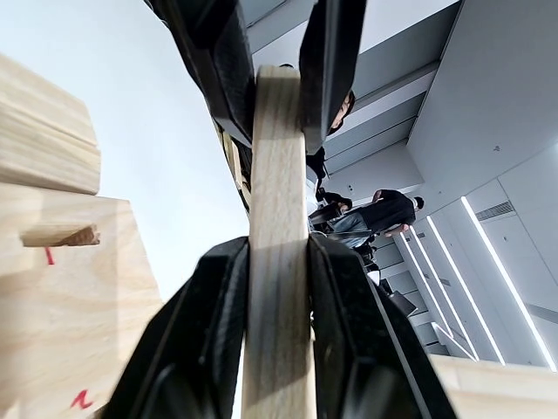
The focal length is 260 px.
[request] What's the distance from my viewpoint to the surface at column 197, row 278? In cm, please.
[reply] 7.0 cm
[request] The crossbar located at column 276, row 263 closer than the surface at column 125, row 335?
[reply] Yes
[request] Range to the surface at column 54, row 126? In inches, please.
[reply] 6.0 in
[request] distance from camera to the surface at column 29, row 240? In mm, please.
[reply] 120 mm
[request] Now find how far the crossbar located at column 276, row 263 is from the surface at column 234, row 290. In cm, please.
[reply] 2.0 cm
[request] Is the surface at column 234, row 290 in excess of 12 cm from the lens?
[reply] No
